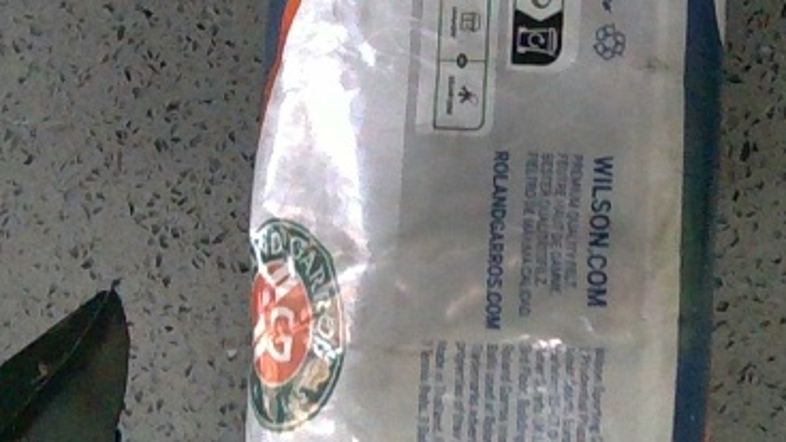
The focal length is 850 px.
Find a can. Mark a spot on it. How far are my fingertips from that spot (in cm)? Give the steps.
Where the fingertips would meet: at (462, 323), depth ≈ 10.0 cm
Can: at (488, 152), depth ≈ 10.8 cm
Forward = object depth - fingertip depth = 10.8 - 10.0 = 0.8 cm
Right of the fingertips ≈ 0.4 cm
Down from the fingertips ≈ -2.0 cm
Distance = sqrt(forward^2 + right^2 + down^2) = sqrt(0.8^2 + 0.4^2 + (-2.0)^2) = 2.2 cm
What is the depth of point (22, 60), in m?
0.187
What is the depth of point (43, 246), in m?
0.185
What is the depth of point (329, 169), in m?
0.115
